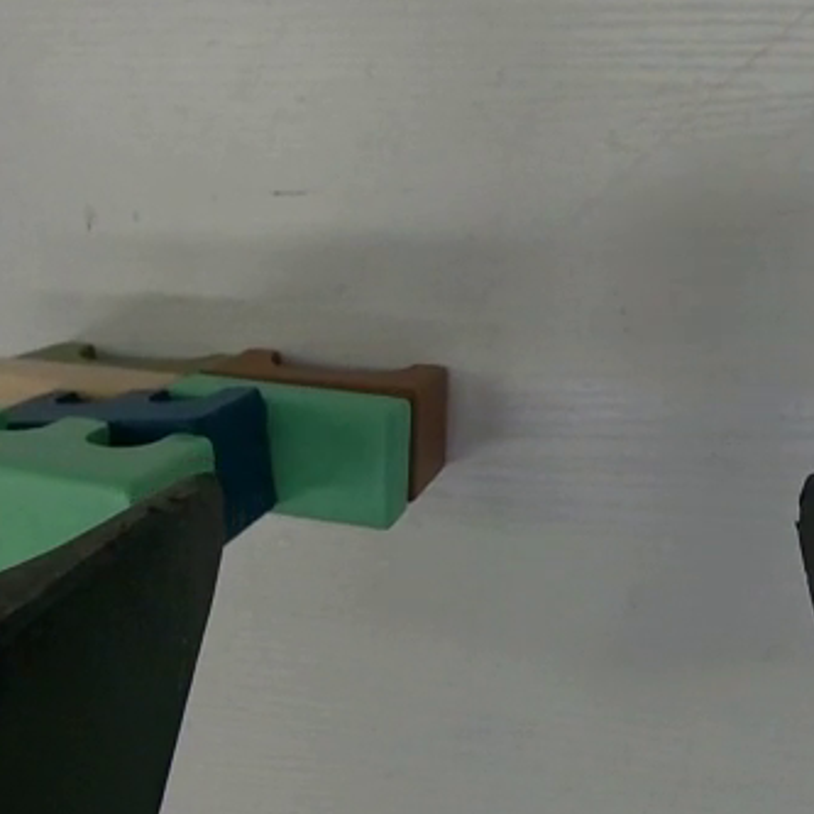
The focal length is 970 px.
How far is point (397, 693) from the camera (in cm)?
28.0
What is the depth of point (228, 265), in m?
0.262
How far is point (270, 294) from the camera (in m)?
0.261
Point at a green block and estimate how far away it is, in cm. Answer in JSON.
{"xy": [341, 443], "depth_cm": 21.9}
